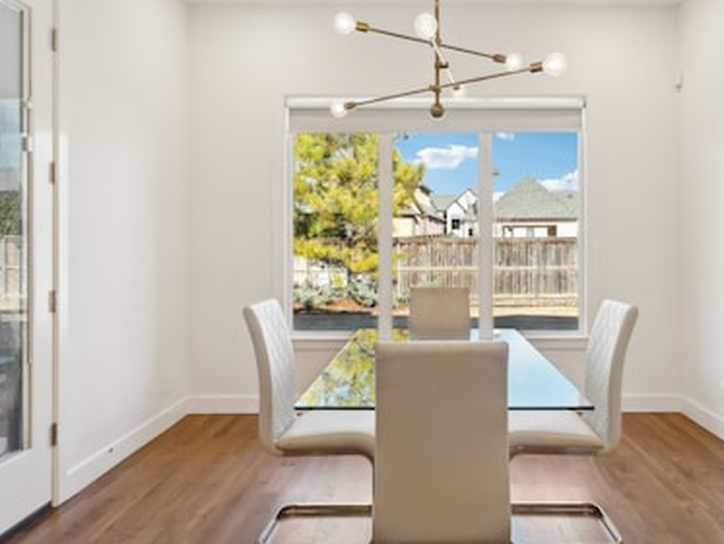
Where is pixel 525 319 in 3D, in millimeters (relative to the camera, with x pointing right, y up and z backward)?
(1238, -356, -4653)

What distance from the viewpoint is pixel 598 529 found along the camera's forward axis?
257cm

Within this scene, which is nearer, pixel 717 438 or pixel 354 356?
pixel 354 356

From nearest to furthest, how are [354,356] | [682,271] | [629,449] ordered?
[354,356], [629,449], [682,271]

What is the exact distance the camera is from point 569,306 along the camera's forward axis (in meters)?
4.57

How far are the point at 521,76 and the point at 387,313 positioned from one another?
6.43 ft

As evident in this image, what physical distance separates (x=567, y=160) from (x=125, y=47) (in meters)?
3.01

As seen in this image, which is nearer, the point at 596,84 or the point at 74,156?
the point at 74,156

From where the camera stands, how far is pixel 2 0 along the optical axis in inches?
109

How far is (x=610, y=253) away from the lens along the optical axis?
14.1 ft

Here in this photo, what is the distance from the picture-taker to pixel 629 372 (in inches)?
171

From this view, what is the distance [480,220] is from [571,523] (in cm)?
240

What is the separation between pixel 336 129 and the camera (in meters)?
4.61

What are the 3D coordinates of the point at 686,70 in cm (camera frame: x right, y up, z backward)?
(225, 139, -407)

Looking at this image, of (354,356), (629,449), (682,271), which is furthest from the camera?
(682,271)

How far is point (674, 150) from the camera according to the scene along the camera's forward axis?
4239 mm

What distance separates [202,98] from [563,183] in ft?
8.80

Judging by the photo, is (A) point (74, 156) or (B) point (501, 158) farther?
(B) point (501, 158)

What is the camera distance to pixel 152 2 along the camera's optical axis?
13.1 ft

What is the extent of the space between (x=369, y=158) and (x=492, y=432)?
315cm

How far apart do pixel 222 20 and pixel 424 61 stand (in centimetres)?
145

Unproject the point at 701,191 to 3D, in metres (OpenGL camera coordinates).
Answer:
(2.23, 0.53, -3.89)

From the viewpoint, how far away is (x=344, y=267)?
473cm
